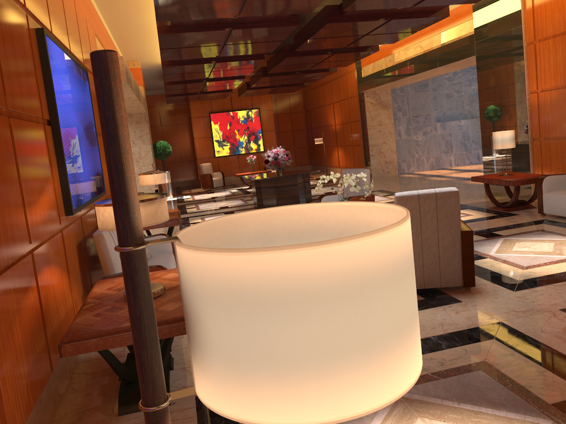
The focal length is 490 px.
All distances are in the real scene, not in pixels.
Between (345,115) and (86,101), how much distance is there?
12.6 m

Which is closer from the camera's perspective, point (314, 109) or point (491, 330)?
point (491, 330)

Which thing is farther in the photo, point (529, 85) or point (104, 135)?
point (529, 85)

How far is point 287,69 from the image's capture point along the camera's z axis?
40.9 ft

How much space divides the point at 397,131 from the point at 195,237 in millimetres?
15743

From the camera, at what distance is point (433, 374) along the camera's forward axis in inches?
119

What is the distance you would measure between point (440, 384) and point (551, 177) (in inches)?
209

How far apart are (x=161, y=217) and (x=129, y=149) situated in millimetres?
2637

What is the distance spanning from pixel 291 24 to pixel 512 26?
392 centimetres

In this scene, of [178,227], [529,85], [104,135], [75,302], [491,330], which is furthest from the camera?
[178,227]

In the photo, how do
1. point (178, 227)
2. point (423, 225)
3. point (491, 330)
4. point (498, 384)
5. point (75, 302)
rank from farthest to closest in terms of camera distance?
point (178, 227), point (423, 225), point (75, 302), point (491, 330), point (498, 384)

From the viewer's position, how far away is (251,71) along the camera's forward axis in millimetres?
12043

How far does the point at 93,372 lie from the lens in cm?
360

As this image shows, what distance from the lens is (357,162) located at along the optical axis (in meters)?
16.6

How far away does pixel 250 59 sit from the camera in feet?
34.2

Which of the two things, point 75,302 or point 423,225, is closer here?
point 75,302

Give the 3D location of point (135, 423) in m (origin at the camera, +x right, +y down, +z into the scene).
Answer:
(-0.86, 1.35, 2.85)

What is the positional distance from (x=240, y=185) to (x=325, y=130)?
406 centimetres

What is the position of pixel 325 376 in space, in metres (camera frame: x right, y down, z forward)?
(0.04, 0.19, 0.50)

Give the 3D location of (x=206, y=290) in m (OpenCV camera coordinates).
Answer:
(-0.08, 0.11, 0.53)

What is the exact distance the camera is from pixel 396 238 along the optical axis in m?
0.54

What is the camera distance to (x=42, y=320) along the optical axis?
292 cm

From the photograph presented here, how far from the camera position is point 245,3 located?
614cm
